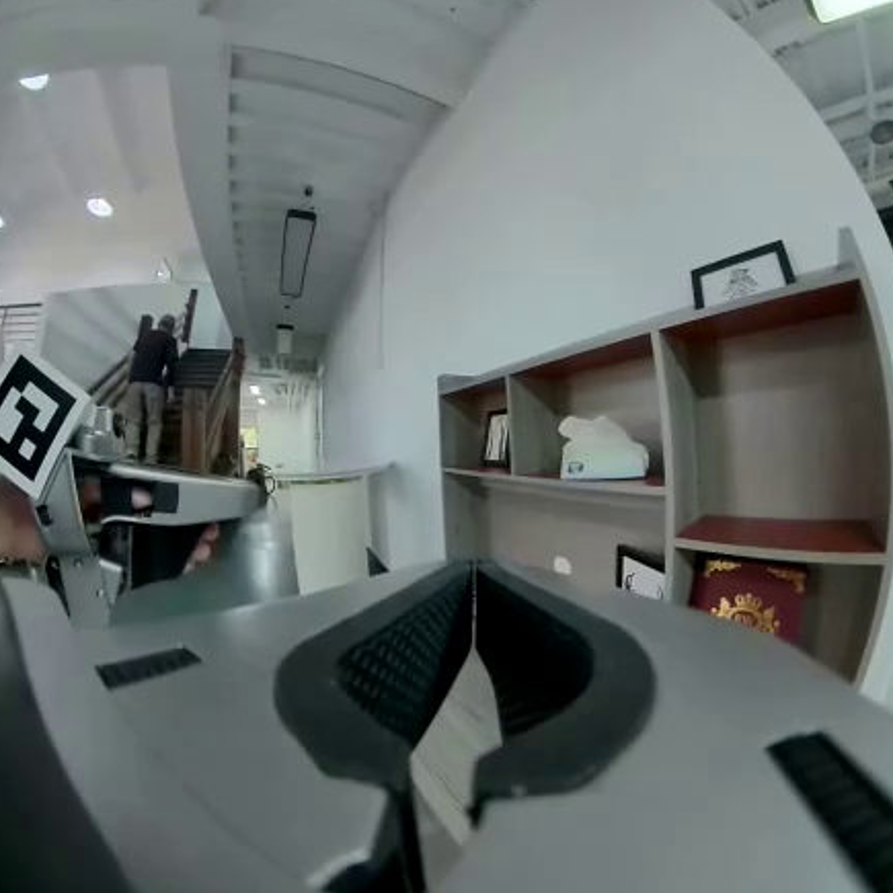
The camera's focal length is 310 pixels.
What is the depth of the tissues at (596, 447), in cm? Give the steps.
Physical size ≈ 12.9 cm
Edges: (563, 447), (645, 447)
Apparent size = 645 − 563 = 82 px
Depth = focal length × physical size ÷ apparent size = 310 × 12.9 ÷ 82 = 48.8 cm
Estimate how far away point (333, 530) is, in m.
1.02
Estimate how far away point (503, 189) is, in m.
0.80
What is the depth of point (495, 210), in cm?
83.5
